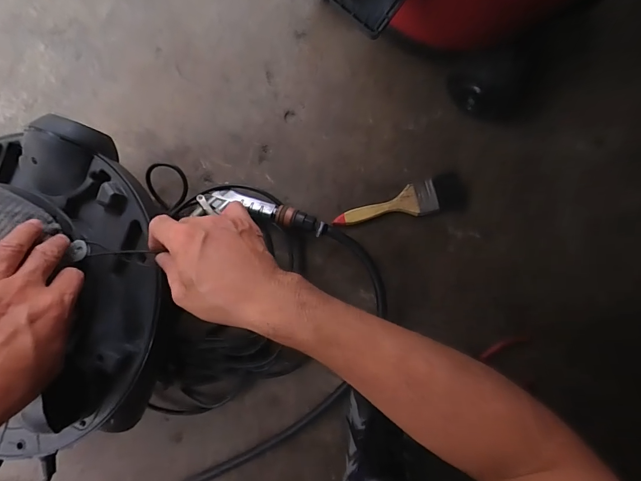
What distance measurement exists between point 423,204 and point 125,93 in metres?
0.47

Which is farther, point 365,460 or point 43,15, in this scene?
point 43,15

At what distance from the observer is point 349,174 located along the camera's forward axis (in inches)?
21.03

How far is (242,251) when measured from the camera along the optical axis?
299 millimetres

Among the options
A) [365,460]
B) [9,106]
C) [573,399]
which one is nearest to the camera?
[365,460]

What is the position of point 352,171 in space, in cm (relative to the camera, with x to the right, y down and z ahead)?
(4.8, -10.2, 53.4)

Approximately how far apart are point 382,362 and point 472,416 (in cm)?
7.1

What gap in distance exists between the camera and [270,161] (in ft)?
1.77

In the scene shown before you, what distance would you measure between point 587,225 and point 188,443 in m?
0.69

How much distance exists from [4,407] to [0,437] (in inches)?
9.01

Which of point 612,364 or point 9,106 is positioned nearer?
point 612,364

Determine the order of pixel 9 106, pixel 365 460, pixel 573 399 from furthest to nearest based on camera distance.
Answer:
pixel 9 106
pixel 573 399
pixel 365 460

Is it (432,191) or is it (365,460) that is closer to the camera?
(365,460)

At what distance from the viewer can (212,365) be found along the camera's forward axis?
513mm

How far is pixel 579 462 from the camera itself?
0.24 metres

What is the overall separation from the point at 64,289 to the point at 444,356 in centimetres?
30.1

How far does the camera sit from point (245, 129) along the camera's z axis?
536 millimetres

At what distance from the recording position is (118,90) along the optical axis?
0.55 metres

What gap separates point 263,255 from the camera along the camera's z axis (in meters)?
0.31

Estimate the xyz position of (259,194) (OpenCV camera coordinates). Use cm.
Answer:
(-9.0, -6.8, 53.5)

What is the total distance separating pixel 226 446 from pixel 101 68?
59.8cm

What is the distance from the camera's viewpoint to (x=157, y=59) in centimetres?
54.6

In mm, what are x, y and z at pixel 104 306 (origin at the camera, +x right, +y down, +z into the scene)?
(-220, 67, 368)
